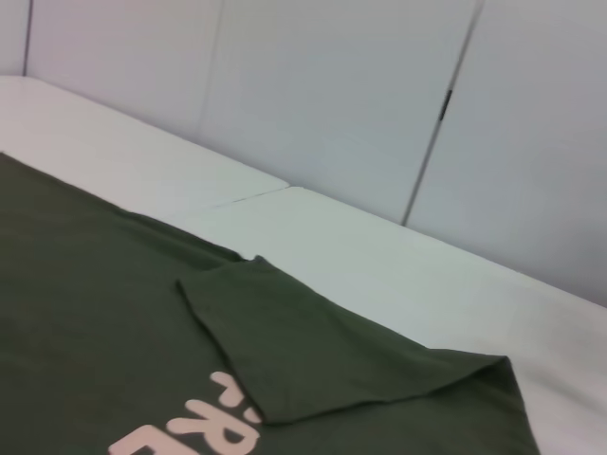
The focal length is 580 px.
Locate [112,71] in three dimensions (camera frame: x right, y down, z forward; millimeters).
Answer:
(-326, -282, 1029)

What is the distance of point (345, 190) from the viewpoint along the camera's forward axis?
2.918 ft

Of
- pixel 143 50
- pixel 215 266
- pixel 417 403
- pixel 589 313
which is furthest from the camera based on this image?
pixel 143 50

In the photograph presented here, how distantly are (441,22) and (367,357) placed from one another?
1.693 feet

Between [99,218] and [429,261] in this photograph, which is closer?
[99,218]

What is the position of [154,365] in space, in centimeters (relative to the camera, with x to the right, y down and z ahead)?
(-9.3, 8.8, 38.0)

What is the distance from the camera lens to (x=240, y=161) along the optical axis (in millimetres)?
957

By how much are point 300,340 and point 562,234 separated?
476 mm

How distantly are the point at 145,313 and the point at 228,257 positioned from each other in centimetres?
13.6

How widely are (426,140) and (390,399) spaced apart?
0.493 metres

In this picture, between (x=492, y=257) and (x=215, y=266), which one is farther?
(x=492, y=257)

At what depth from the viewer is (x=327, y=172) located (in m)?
0.896

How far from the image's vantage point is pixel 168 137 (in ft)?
3.184

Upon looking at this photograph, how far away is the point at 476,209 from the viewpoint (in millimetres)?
811

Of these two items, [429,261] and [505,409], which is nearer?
[505,409]

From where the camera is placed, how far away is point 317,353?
1.463ft

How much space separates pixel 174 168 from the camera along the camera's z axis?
82.1 cm

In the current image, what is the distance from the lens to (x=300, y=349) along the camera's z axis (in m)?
0.444

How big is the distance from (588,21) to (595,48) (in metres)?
0.034

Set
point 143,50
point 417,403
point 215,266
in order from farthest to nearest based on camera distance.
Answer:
point 143,50, point 215,266, point 417,403

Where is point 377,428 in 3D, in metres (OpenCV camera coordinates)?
(0.053, 0.129, 0.378)

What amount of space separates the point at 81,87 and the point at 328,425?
2.945 feet

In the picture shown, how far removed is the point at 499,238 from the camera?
806mm
